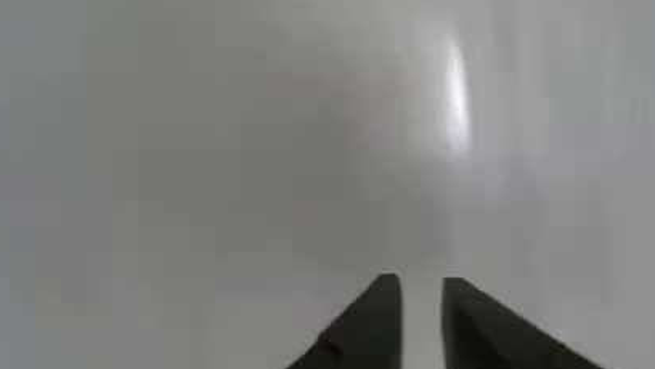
Please estimate how far the spot at pixel (360, 68) lies from the spot at pixel (389, 238). I need it in m. Answer in a sentence.
The distance from the spot at pixel (360, 68) to the spot at pixel (389, 238) is 0.047 meters.
Please estimate how far the spot at pixel (437, 47) lies from the spot at pixel (85, 356). I need it in m. Answer in a sentence.
The distance from the spot at pixel (437, 47) to the spot at pixel (85, 356) is 0.133 meters.
Please estimate how far the spot at pixel (363, 64) lies from the spot at pixel (641, 348). I need it in m. Answer in a sentence.
The distance from the spot at pixel (363, 64) to the spot at pixel (641, 348) is 0.116 meters.
